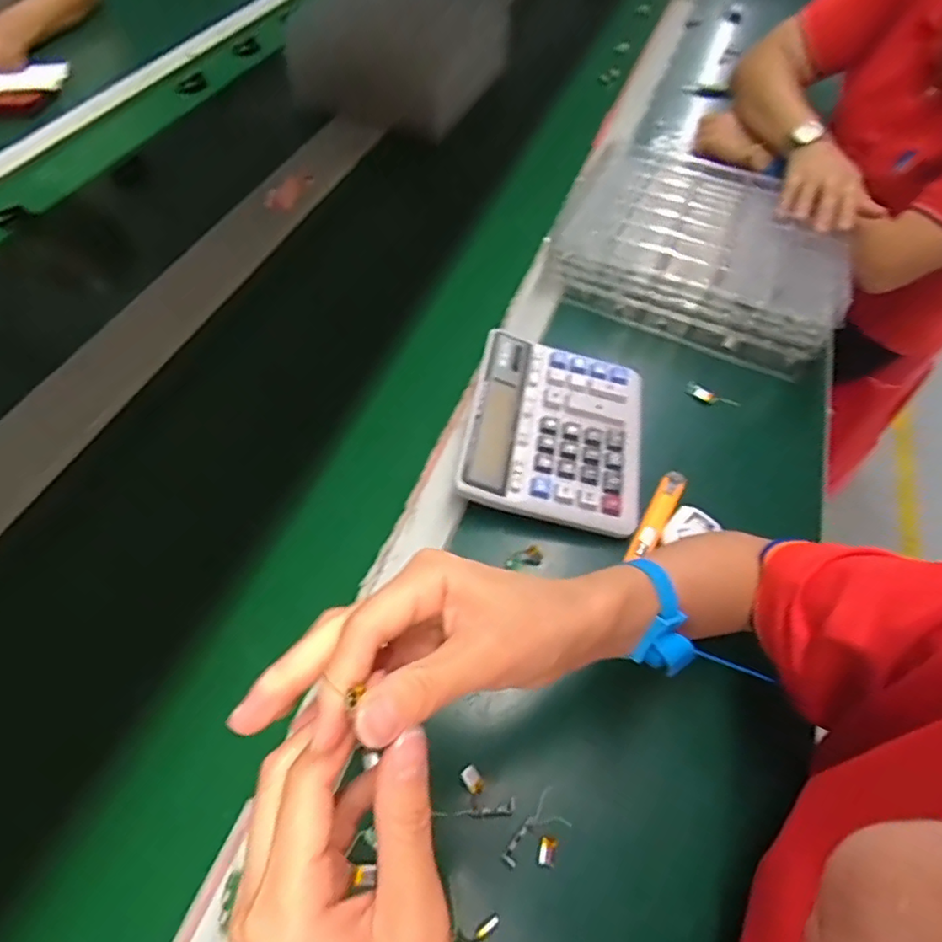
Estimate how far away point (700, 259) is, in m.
0.622
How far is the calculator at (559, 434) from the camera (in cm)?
51.7
